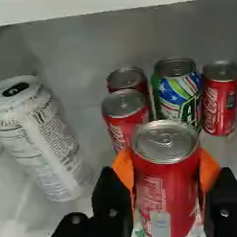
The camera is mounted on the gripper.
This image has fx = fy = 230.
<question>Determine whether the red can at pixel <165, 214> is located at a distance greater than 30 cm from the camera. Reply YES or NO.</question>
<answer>NO</answer>
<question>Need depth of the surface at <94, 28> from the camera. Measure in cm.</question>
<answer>42.7 cm</answer>
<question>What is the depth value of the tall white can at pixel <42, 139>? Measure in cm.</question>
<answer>25.3 cm</answer>
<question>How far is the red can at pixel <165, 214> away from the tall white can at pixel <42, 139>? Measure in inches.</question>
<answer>5.7 in</answer>
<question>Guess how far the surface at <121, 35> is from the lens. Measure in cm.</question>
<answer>43.2 cm</answer>
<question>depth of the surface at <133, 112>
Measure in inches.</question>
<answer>11.0 in</answer>
